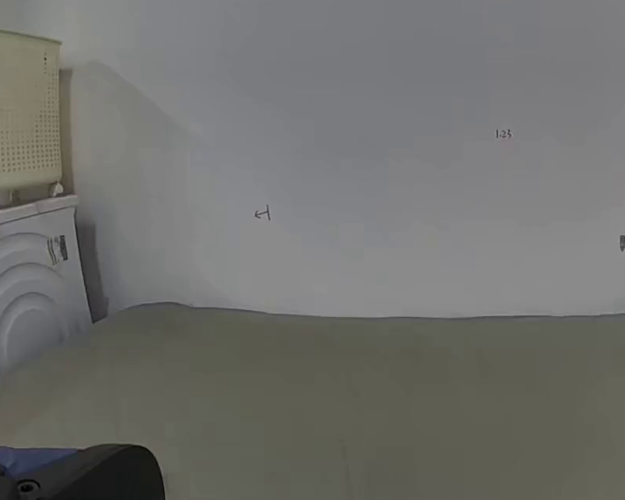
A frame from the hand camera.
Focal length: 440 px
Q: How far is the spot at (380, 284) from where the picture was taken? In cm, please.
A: 115.7 cm
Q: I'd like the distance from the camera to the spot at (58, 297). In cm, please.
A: 118.0 cm
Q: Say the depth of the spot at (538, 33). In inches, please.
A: 36.1 in
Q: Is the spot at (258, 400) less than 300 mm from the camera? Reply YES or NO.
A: NO
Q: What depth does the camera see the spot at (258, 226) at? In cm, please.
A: 122.2 cm
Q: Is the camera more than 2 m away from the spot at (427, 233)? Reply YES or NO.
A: NO
